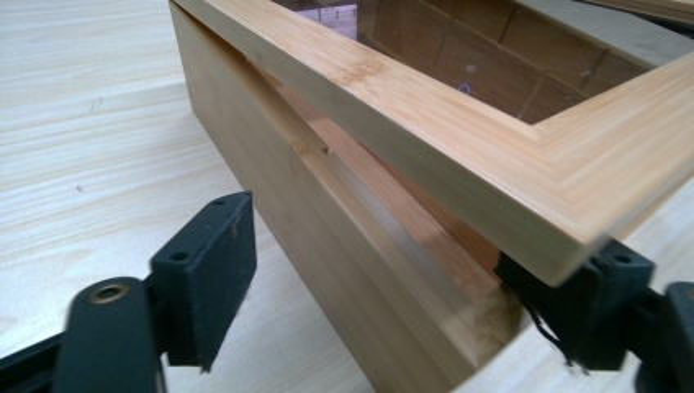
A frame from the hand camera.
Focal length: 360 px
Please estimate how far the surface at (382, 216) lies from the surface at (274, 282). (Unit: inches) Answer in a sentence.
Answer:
The direct distance between the surface at (382, 216) and the surface at (274, 282) works out to 3.3 inches.
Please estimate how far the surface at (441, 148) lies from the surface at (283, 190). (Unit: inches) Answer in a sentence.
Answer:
The direct distance between the surface at (441, 148) and the surface at (283, 190) works out to 3.7 inches.
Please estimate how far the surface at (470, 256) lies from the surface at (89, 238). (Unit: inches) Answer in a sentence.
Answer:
The direct distance between the surface at (470, 256) and the surface at (89, 238) works out to 7.6 inches.
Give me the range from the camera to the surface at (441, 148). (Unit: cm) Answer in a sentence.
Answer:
Relative to the camera, the surface at (441, 148) sits at a depth of 6.7 centimetres.
